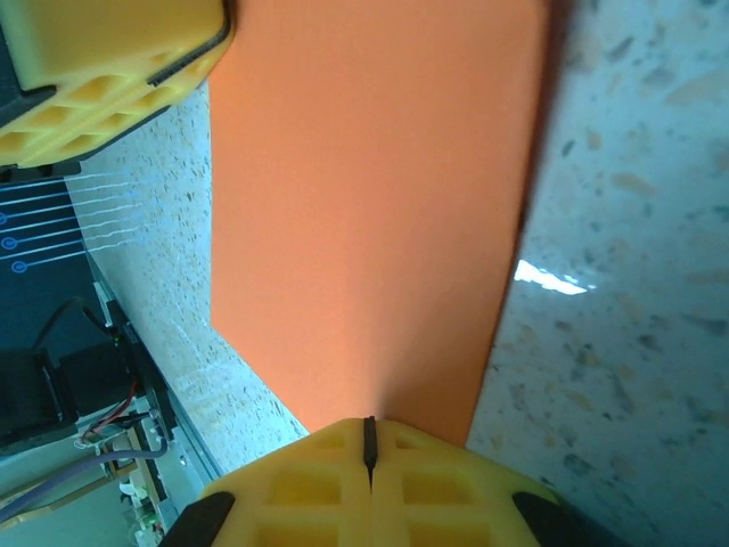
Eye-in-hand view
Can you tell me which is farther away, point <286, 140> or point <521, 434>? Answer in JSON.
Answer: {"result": "point <286, 140>"}
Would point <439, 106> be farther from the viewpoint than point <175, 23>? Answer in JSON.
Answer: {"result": false}
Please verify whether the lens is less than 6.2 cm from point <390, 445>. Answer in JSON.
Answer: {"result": false}
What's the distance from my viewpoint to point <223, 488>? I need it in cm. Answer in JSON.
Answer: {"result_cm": 6.4}
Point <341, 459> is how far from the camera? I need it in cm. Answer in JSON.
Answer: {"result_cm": 7.3}
